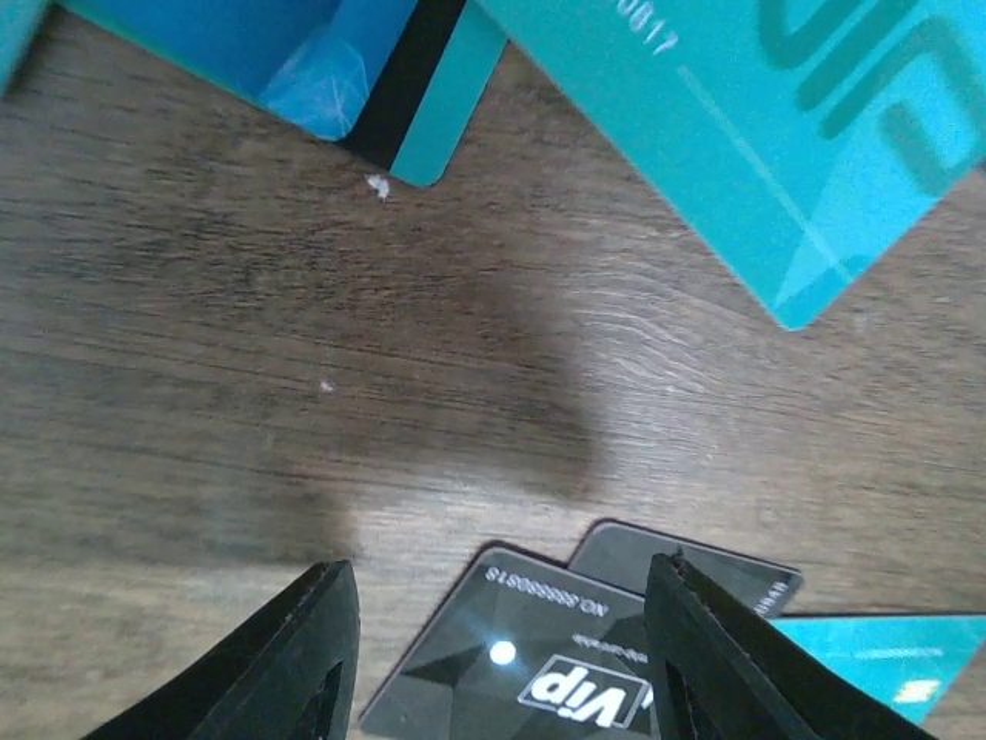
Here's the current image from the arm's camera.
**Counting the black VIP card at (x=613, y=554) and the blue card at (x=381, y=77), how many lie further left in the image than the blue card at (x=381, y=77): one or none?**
None

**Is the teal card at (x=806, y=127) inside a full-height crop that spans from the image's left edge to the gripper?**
No

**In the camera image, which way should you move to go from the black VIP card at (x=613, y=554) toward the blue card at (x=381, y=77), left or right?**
Left

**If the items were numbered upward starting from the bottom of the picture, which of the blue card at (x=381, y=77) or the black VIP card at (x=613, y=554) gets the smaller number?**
The black VIP card

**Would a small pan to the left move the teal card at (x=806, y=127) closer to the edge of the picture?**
Yes

